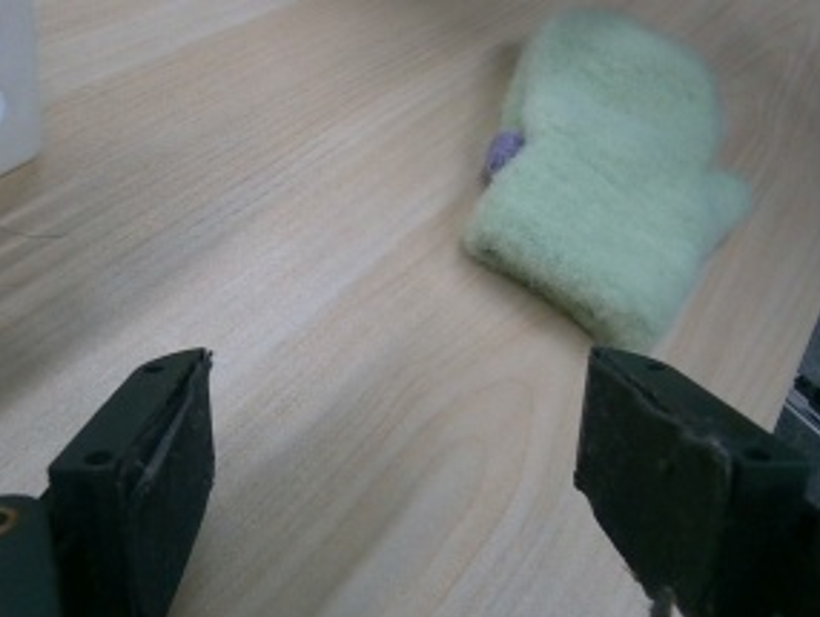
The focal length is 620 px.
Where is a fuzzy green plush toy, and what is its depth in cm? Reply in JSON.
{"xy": [609, 208], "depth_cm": 16.2}
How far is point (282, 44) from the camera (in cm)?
18.3
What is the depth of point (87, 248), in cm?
13.0
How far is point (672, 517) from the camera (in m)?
0.072
